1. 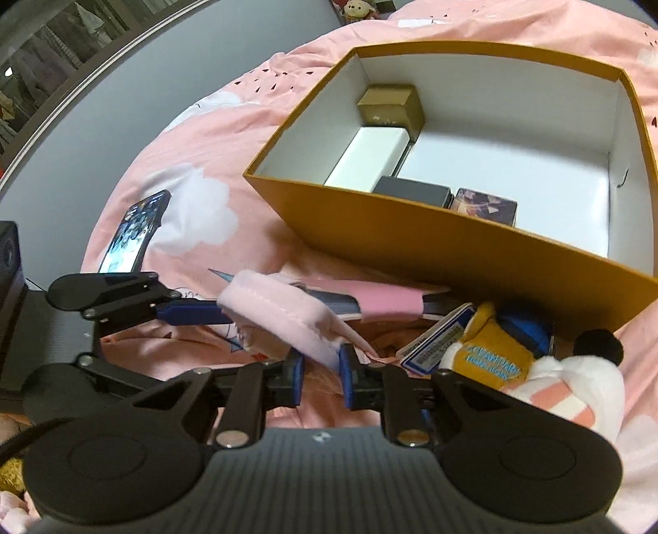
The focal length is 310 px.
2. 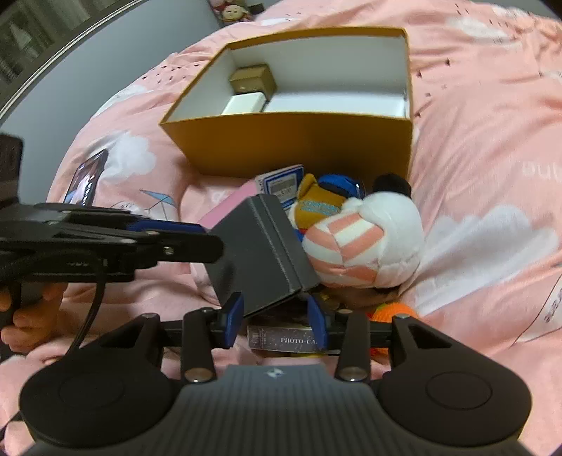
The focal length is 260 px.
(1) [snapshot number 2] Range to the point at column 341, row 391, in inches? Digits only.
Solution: 1.9
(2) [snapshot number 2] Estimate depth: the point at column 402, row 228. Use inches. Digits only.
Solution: 7.0
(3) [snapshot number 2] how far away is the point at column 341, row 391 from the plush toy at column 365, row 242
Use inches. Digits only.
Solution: 5.2
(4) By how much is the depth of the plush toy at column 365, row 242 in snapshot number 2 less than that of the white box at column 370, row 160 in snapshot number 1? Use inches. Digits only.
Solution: 5.4
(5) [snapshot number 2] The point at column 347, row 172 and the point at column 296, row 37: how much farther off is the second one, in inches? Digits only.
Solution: 1.9
